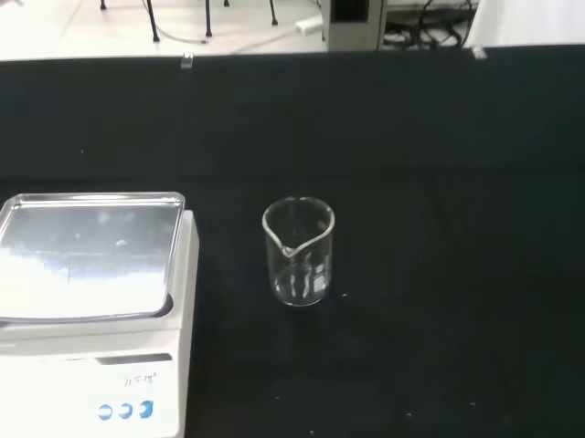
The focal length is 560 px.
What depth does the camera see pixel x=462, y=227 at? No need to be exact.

65 cm

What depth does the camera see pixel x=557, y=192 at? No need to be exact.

69 cm

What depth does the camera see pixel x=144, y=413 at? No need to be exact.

45 cm

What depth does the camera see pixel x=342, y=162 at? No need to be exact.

73 cm

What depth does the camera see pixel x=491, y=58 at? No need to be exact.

92 cm

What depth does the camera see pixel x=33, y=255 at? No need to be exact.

51 cm

